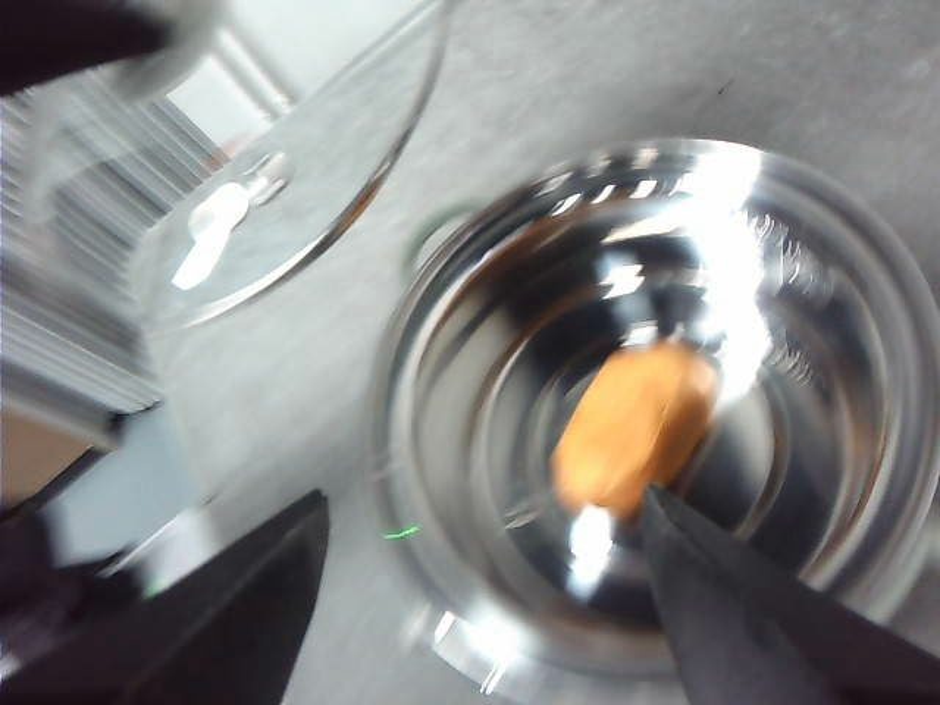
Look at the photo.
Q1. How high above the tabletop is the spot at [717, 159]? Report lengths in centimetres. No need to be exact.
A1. about 15 cm

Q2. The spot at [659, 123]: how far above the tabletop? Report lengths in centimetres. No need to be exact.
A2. about 0 cm

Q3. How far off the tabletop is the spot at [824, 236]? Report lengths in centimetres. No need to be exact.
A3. about 13 cm

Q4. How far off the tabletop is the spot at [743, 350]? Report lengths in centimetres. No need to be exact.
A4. about 6 cm

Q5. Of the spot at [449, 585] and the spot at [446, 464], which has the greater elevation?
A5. the spot at [449, 585]

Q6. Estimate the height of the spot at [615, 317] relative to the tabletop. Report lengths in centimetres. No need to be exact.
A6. about 6 cm

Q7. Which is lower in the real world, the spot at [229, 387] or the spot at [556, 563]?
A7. the spot at [229, 387]

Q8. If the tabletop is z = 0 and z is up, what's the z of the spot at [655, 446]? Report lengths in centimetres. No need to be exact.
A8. about 10 cm

